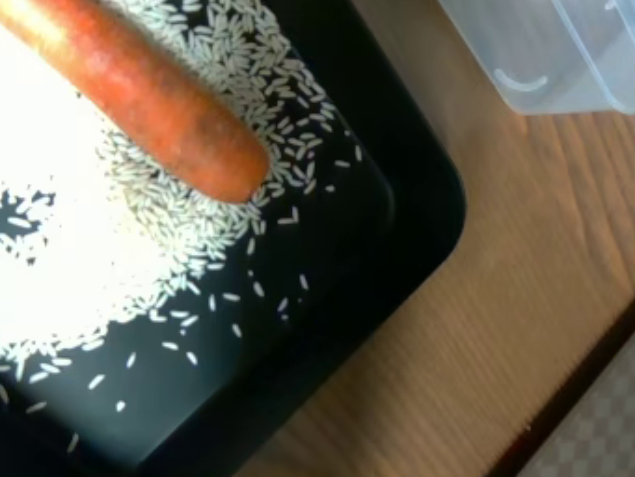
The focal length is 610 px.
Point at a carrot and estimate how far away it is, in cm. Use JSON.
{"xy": [164, 109], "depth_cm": 18.9}
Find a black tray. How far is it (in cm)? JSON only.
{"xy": [148, 466], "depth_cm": 23.3}
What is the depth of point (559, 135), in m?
0.308
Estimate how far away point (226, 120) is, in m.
0.200
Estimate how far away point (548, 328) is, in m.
0.328
